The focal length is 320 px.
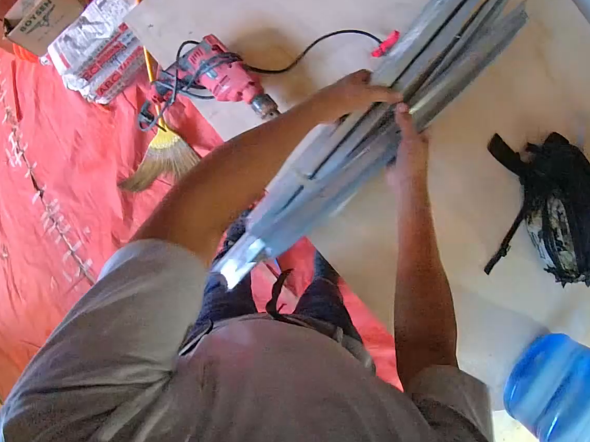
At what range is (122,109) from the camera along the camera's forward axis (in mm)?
1355

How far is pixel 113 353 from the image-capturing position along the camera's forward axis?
172 millimetres

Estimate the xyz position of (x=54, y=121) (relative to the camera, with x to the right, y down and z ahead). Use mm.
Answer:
(-1360, -538, 1367)

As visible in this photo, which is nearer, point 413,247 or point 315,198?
point 413,247

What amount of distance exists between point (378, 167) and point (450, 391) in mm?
362

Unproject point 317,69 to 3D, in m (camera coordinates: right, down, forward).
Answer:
(0.048, -0.306, 0.600)

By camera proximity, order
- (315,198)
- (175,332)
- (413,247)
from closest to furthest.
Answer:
1. (175,332)
2. (413,247)
3. (315,198)

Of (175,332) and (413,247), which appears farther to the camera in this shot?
(413,247)

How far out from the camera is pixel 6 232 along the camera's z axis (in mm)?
1350

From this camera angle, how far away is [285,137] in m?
0.403

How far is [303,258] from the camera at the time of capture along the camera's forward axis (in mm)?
1372

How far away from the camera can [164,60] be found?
0.598 m

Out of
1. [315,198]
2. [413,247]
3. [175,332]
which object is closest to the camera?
[175,332]

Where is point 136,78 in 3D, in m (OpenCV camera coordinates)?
(-0.780, -0.695, 1.323)

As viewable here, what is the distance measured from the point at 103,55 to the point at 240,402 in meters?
1.495

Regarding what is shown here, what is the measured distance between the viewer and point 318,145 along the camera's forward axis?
1.647 feet

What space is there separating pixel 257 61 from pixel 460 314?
693 millimetres

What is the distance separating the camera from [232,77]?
52.8cm

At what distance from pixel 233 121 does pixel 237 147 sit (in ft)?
0.915

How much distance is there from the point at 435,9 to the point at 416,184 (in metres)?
0.335

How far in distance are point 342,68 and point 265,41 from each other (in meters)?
0.169

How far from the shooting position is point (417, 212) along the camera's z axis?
44.6 cm
